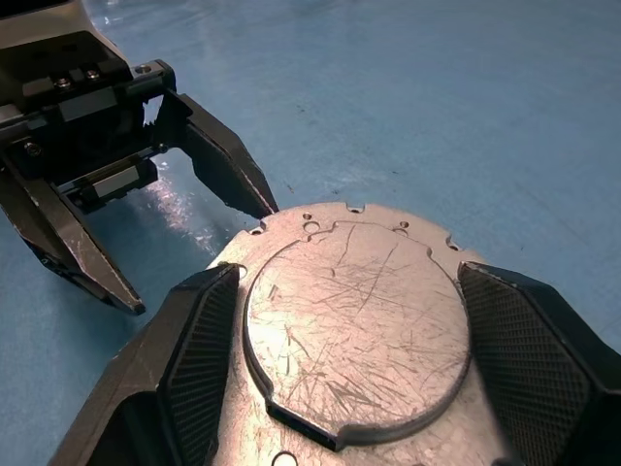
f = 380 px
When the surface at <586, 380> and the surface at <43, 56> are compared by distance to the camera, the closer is the surface at <586, 380>.
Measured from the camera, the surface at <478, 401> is 8.2 cm away.
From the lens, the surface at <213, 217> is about 21.2 cm away.
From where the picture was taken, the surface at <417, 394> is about 7.9 cm away.
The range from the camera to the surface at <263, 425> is 7.8 cm.
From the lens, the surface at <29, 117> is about 12.8 cm away.
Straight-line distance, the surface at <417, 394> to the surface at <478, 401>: 1.5 cm.
